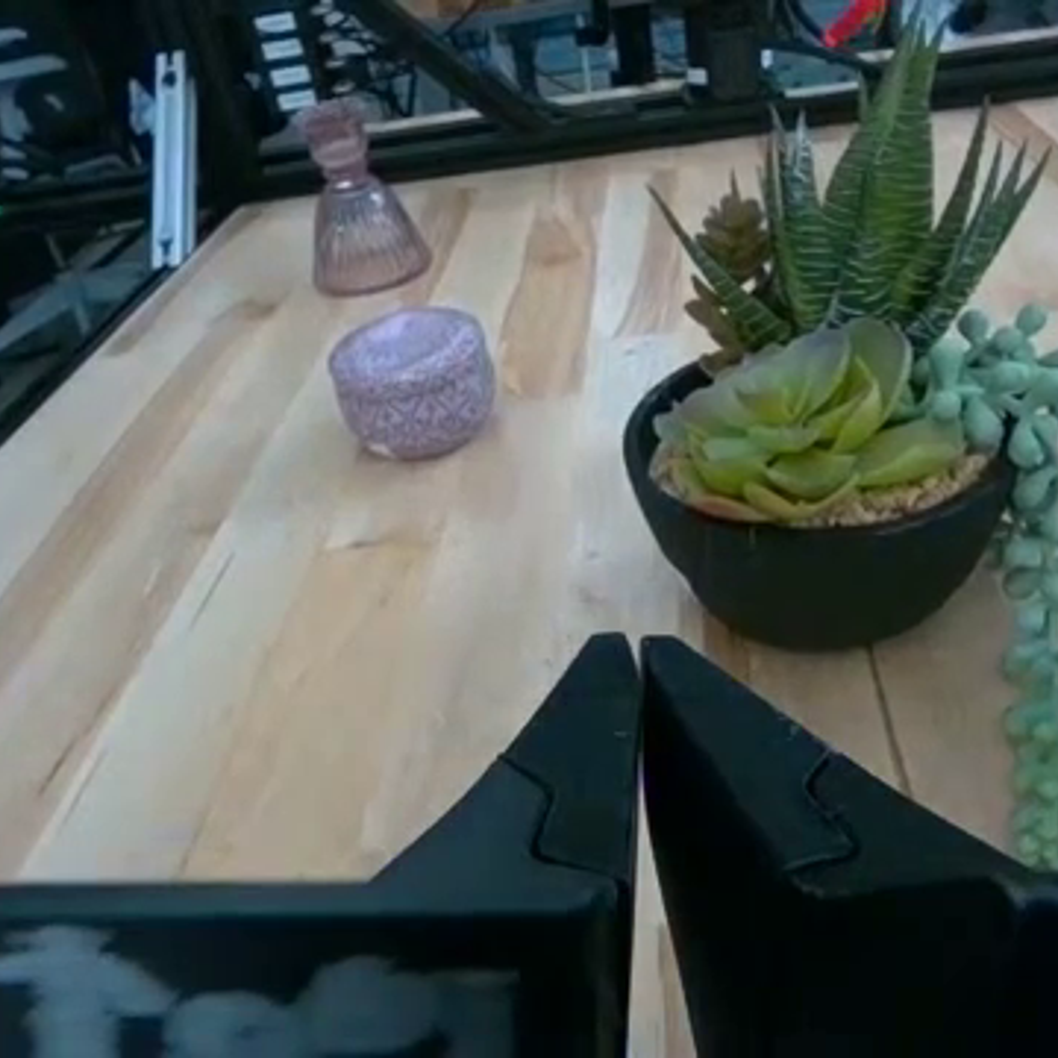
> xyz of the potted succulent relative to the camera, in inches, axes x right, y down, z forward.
(2.6, -0.7, 8.7)
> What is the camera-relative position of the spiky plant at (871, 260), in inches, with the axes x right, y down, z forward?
(3.1, -2.7, 9.6)
